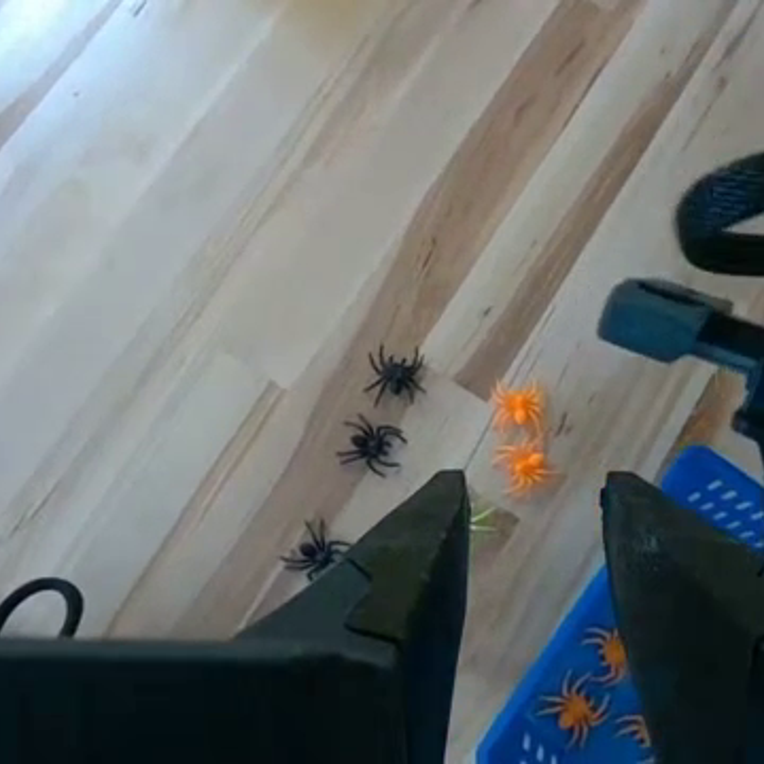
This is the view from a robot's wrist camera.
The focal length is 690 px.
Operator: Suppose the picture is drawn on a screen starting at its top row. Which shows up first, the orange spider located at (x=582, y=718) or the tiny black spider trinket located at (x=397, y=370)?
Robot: the tiny black spider trinket
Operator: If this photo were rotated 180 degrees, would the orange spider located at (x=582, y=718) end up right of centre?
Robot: no
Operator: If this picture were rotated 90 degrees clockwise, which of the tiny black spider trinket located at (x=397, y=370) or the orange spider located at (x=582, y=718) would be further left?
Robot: the orange spider
